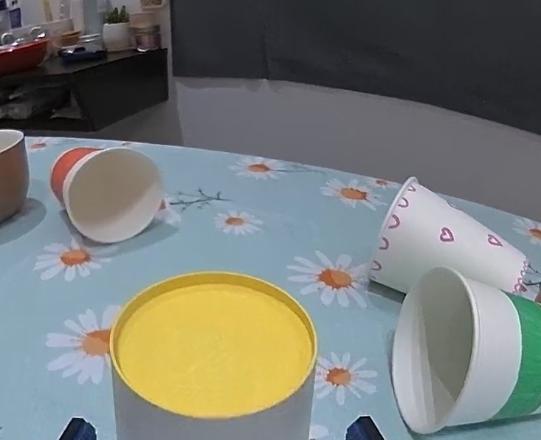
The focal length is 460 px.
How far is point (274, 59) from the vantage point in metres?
0.970

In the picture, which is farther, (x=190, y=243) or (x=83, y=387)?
(x=190, y=243)

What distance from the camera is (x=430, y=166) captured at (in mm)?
954

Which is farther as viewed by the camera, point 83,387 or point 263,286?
point 83,387

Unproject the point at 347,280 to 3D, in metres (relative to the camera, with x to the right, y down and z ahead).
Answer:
(0.052, 0.040, 0.301)

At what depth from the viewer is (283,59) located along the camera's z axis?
3.164 feet

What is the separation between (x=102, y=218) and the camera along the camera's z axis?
1.056 ft

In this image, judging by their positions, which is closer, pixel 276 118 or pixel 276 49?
pixel 276 49

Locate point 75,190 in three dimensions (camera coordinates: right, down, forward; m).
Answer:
(-0.134, -0.025, 0.296)

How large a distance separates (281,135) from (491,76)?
491 mm

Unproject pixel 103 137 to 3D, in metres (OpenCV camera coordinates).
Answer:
(-0.455, -0.243, 1.199)

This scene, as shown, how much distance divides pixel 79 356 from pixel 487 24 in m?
0.922

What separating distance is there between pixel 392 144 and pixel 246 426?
938 mm

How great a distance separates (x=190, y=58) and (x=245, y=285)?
3.282 ft

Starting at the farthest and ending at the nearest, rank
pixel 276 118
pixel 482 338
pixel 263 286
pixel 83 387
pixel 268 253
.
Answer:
pixel 276 118, pixel 268 253, pixel 83 387, pixel 482 338, pixel 263 286

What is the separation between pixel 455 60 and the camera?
842 mm

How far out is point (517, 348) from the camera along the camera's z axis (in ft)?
0.541

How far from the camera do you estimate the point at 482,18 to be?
78.6 centimetres

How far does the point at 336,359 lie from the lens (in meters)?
0.233

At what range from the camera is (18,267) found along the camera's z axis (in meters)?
0.289

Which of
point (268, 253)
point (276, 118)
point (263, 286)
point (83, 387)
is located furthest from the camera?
point (276, 118)

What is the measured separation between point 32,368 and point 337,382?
161mm

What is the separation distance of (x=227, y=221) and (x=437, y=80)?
2.304ft
